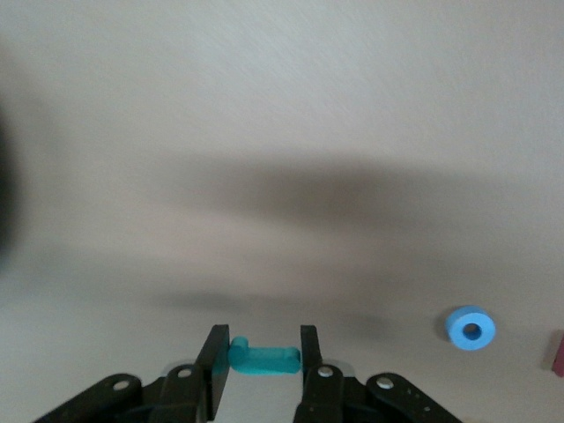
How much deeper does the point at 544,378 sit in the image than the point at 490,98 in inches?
1.6
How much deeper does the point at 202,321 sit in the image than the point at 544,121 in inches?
1.8
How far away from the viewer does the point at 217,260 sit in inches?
7.9
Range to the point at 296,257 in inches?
7.7
